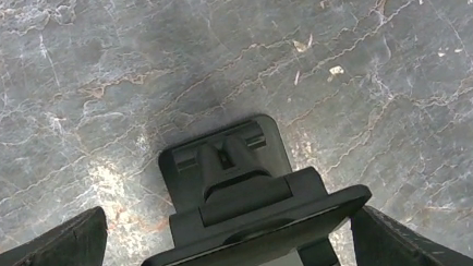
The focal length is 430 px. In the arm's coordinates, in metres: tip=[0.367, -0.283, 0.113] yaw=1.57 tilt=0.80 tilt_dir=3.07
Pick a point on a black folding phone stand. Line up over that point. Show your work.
Black folding phone stand: pixel (253, 222)
Spot straight below the gripper: (229, 218)
Gap right in the image ≈ 0.007 m
Gap up in the image ≈ 0.001 m
Image right, in the arm's axes = (cos(yaw), sin(yaw)) = (cos(1.57), sin(1.57)) = (0.001, 1.000)
Image up, in the arm's axes = (-sin(yaw), cos(yaw)) = (-1.000, 0.001)
Move = gap right × image right + gap up × image up = 0.007 × (0.001, 1.000) + 0.001 × (-1.000, 0.001) = (-0.001, 0.007) m
New position = tip + move = (0.367, -0.283) + (-0.001, 0.007) = (0.366, -0.276) m
Length of the move = √((-0.001)² + 0.007²) = 0.007 m
Lined up to begin with (within 0.02 m)? 0.007 < 0.02, so yes
